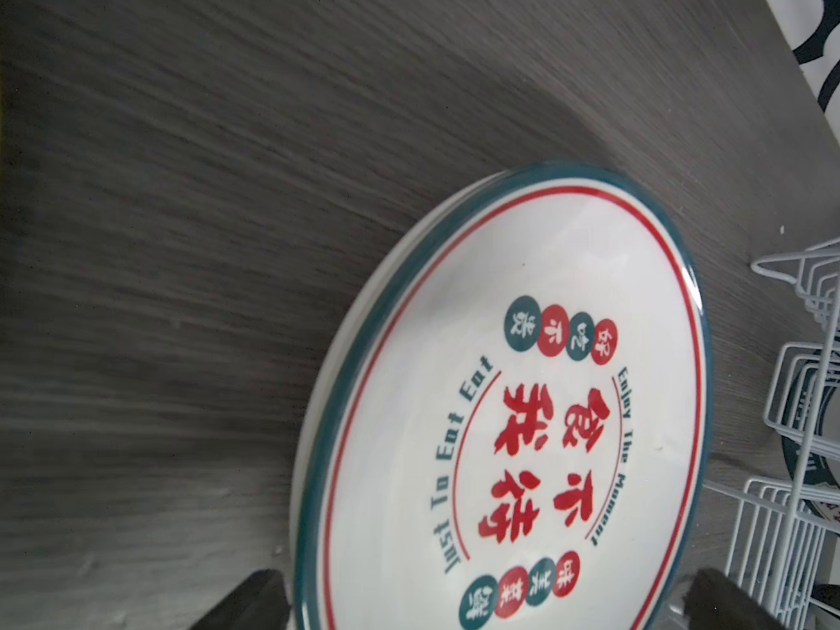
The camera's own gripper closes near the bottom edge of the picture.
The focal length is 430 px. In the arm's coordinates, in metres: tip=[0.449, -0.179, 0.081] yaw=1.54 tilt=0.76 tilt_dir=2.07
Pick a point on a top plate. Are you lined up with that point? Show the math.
Top plate: pixel (506, 449)
Going straight down, the gripper lands at: (397, 529)
Offset right in the image ≈ 0.048 m
Offset up in the image ≈ 0.010 m
Image right, in the arm's axes = (cos(yaw), sin(yaw)) = (cos(1.54), sin(1.54)) = (0.031, 1.000)
Image up, in the arm's axes = (-sin(yaw), cos(yaw)) = (-1.000, 0.031)
Move = offset right · image right + offset up · image up = 0.048 · (0.031, 1.000) + 0.010 · (-1.000, 0.031) = (-0.009, 0.048) m
New position = tip + move = (0.449, -0.179) + (-0.009, 0.048) = (0.440, -0.131) m
Length of the move = √((-0.009)² + 0.048²) = 0.049 m
Lined up (within 0.02 m)? 0.049 ≥ 0.02, so no
